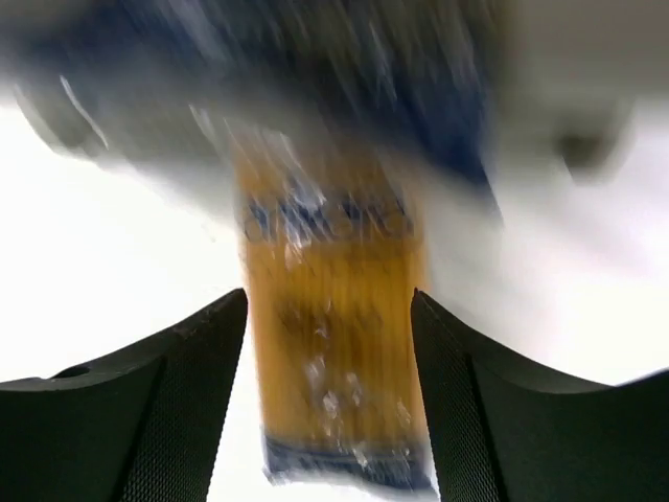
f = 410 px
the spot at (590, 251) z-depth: 0.198 m
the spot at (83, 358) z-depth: 0.208 m
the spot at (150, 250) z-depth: 0.203 m
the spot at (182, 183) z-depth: 0.201 m
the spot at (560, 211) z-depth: 0.197 m
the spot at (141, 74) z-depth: 0.180 m
